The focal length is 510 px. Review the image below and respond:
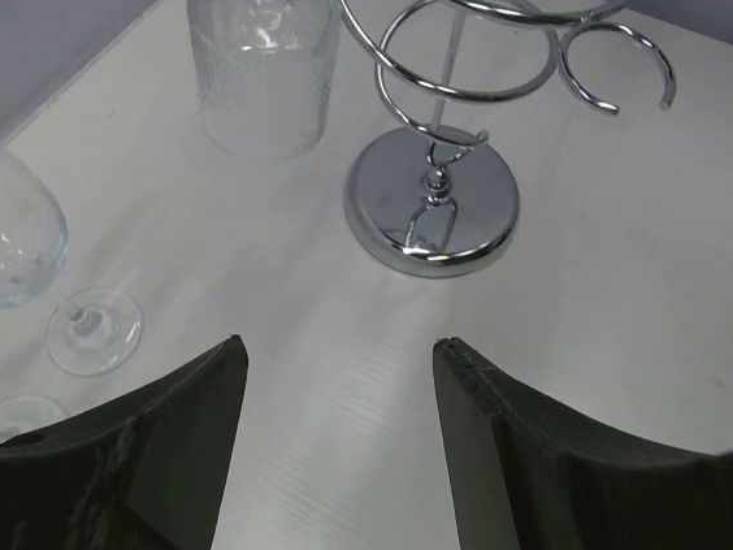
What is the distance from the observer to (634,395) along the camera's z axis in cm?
37.4

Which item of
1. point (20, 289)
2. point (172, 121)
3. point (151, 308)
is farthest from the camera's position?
point (172, 121)

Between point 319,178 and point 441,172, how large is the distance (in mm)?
107

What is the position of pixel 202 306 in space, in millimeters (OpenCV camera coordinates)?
(-126, 24, 386)

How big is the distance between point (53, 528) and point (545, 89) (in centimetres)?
54.2

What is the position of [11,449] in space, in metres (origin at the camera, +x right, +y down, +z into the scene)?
(-0.049, 0.024, 0.068)

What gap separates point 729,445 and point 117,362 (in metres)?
0.443

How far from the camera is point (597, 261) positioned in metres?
0.424

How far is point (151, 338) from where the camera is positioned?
1.219 feet

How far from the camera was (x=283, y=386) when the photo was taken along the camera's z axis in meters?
0.362

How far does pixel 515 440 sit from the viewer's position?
85 mm

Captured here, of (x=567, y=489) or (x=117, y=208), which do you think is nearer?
(x=567, y=489)

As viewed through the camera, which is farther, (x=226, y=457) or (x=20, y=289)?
(x=20, y=289)

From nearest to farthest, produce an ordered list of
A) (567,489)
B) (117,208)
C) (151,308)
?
(567,489)
(151,308)
(117,208)

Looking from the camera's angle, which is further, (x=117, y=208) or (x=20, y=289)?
(x=117, y=208)

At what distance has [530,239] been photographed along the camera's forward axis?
0.430 meters

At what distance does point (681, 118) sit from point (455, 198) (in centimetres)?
26.3

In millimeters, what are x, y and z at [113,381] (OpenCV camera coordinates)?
(-181, 76, 356)

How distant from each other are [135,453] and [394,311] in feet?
1.044

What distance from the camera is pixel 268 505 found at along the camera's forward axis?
1.070 feet

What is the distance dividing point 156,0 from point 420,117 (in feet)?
1.037

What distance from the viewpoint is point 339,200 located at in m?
0.436

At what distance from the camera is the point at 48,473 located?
0.197ft
